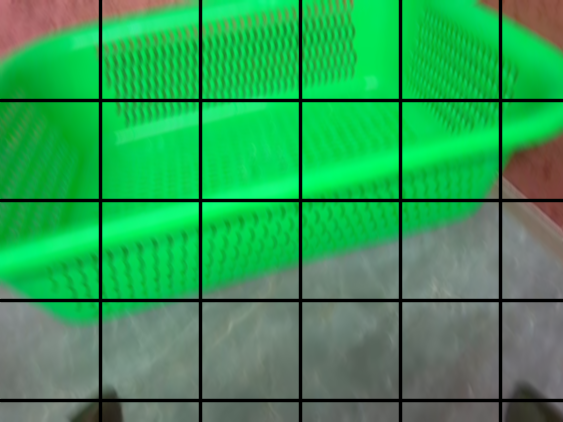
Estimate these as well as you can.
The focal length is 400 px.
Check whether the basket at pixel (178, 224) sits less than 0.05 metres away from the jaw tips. no
